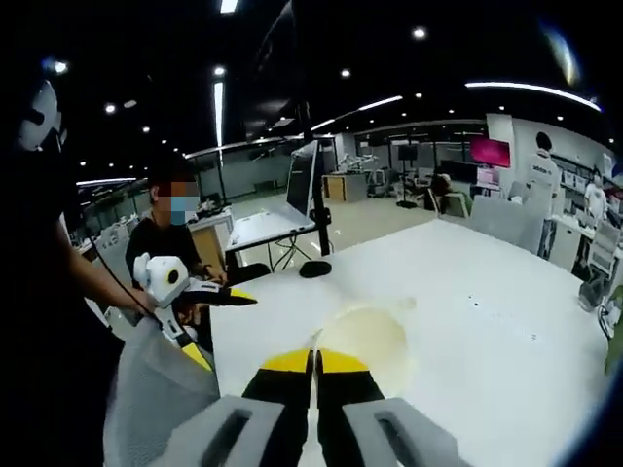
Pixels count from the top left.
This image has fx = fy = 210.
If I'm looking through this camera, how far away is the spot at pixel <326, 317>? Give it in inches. 18.0 in.
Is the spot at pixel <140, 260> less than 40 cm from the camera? Yes.
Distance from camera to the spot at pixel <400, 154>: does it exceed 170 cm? Yes.
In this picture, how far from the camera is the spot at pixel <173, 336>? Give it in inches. 8.8 in.
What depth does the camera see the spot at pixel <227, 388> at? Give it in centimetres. 29.0 cm.
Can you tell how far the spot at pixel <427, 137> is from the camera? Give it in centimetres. 405.0 cm.
